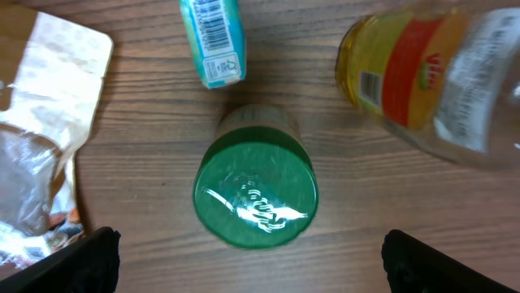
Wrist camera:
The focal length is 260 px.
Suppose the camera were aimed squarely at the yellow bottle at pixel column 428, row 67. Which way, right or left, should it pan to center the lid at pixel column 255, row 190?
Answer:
Left.
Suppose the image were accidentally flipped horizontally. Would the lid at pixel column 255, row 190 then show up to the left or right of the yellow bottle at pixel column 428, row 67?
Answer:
Right.
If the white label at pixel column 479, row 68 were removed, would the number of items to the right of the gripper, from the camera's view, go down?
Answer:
Yes.
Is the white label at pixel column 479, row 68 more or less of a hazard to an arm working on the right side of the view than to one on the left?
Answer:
More.
